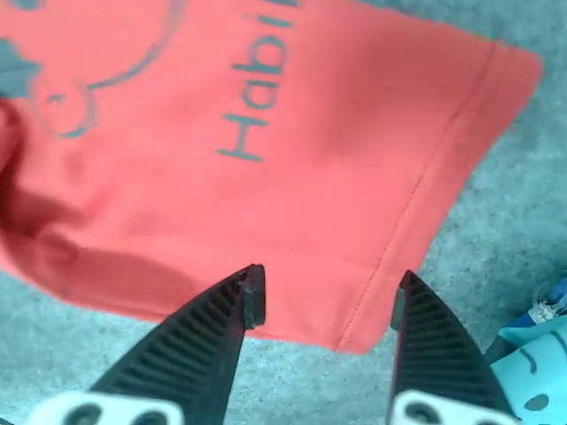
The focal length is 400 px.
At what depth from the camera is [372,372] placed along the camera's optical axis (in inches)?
9.02

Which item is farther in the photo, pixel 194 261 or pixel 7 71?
pixel 194 261

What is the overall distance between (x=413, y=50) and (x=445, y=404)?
0.372 ft

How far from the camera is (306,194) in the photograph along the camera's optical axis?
0.170 m

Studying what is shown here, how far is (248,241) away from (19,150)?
0.101 m

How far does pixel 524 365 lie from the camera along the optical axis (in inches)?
6.52

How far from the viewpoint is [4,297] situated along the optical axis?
20.5cm

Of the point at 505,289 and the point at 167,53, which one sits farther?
the point at 505,289

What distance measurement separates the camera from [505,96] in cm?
14.6

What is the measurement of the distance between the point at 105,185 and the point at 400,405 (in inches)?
5.72

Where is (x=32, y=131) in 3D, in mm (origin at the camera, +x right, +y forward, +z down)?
(-103, 158, -32)

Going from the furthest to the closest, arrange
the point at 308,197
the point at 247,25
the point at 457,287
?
1. the point at 457,287
2. the point at 308,197
3. the point at 247,25

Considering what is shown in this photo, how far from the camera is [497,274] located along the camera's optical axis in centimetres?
18.9

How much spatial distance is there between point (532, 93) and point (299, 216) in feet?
0.329

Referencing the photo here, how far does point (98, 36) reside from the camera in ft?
0.459

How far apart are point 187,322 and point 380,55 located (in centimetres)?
10.8

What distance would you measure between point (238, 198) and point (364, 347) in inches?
3.86

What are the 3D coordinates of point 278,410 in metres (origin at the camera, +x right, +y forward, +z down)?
(-0.009, 0.250, 0.123)

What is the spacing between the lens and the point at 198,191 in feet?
0.558

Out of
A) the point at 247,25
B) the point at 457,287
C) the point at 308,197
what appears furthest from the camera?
the point at 457,287

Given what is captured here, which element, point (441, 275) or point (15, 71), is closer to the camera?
point (15, 71)

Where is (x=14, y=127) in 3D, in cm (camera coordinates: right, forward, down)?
(-10.9, 15.6, -3.4)

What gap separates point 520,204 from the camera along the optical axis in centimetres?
16.9
